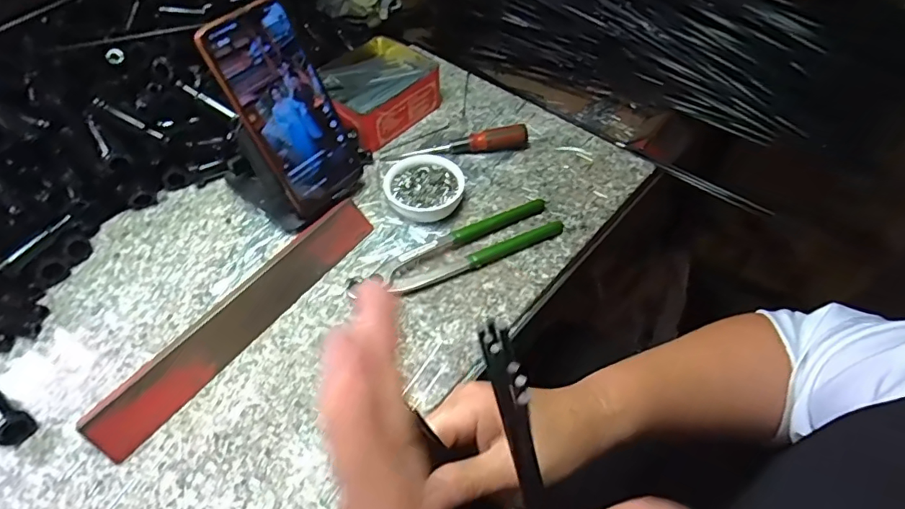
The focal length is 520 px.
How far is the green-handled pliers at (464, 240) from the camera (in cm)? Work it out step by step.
Edges: (371, 278), (545, 208)
True size across the view ≈ 16.4 cm
Size in the image = √((545 - 371)² + (278 - 208)²) = 188 px
Distance = focal length × true size / size in the image = 520 × 16.4 / 188 = 45.4 cm
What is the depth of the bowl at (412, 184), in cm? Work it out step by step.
Edges: (381, 185), (464, 185)
True size across the view ≈ 7.8 cm
Size in the image = 464 - 381 = 83 px
Distance = focal length × true size / size in the image = 520 × 7.8 / 83 = 48.9 cm
